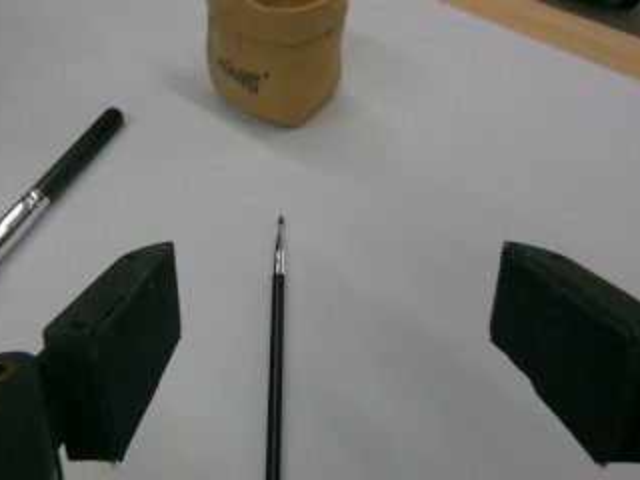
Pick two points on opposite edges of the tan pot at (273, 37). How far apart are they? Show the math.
True size ≈ 7.9 cm
Edges: (209, 63), (341, 63)
Size in the image = 341 − 209 = 132 px
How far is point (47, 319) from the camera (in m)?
0.203
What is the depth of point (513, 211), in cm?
24.0
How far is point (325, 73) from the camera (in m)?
0.253
